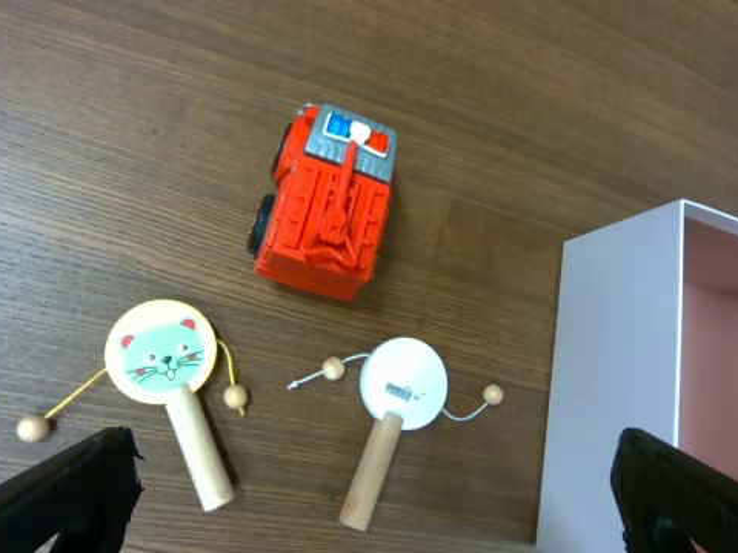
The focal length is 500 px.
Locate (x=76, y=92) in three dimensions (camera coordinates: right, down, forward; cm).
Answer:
(-15.1, -9.5, 25.8)

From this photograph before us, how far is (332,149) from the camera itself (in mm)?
221

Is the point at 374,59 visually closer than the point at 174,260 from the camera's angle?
No

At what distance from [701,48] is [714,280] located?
0.215 metres

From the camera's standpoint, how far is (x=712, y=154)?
0.396 metres

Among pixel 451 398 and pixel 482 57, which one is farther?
pixel 482 57

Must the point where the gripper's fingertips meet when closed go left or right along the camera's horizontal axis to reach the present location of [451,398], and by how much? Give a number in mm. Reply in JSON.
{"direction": "right", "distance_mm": 47}

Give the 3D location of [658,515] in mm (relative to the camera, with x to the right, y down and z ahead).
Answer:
(47, 39, 80)

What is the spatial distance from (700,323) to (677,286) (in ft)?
0.509

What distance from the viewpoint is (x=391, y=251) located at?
11.60 inches

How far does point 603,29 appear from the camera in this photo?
384mm

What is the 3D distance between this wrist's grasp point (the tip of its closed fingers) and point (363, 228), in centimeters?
13.3

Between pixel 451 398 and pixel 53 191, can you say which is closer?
pixel 53 191

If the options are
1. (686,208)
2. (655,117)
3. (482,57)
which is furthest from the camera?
(655,117)

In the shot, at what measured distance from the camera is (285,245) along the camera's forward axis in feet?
0.675

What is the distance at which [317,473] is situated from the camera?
0.259 metres

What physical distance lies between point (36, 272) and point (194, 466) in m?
0.119

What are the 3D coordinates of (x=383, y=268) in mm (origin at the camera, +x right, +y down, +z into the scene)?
(9, -5, 291)

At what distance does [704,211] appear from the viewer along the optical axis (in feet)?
0.827

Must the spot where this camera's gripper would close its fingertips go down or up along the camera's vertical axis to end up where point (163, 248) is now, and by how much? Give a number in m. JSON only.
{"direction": "up", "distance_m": 0.048}

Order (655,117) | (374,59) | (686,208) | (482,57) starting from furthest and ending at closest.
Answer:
(655,117), (482,57), (374,59), (686,208)

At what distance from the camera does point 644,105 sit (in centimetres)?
38.3

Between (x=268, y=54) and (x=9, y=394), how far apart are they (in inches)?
8.74

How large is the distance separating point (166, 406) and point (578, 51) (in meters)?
0.370

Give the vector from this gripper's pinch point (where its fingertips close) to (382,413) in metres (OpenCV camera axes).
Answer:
(0.006, 0.039, 0.169)

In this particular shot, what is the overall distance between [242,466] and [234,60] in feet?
0.732

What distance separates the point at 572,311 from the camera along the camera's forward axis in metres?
0.306
